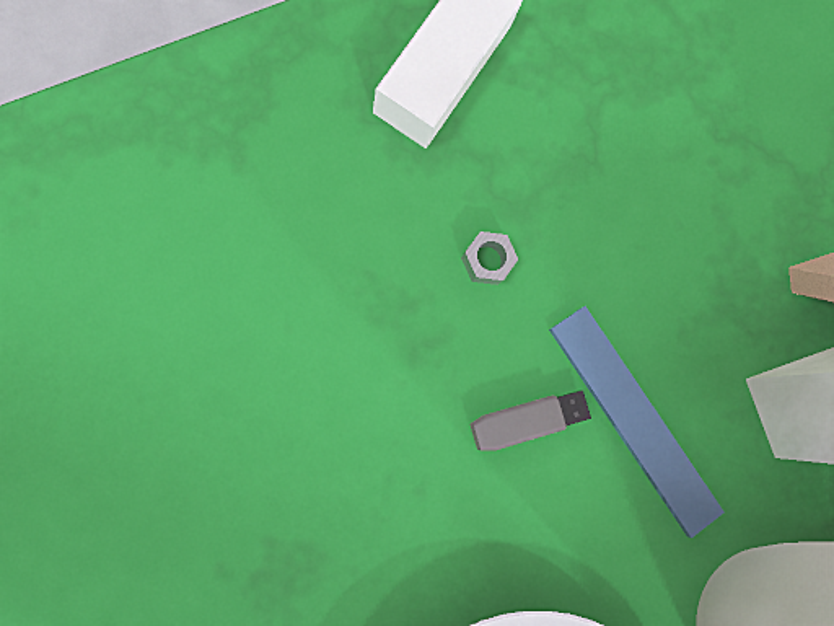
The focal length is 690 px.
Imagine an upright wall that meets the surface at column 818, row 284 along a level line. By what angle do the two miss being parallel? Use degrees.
0
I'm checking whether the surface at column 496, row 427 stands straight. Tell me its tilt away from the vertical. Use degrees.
88
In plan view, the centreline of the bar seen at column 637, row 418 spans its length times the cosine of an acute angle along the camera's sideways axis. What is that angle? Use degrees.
56
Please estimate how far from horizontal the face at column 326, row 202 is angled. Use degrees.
0
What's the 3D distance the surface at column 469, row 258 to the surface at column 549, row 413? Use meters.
0.07
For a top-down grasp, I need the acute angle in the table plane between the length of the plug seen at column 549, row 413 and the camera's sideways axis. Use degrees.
16
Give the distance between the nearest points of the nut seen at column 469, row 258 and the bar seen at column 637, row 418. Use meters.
0.03
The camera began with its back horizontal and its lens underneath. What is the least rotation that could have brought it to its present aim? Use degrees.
11
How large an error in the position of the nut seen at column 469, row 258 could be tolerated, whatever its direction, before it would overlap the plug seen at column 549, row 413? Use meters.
0.05
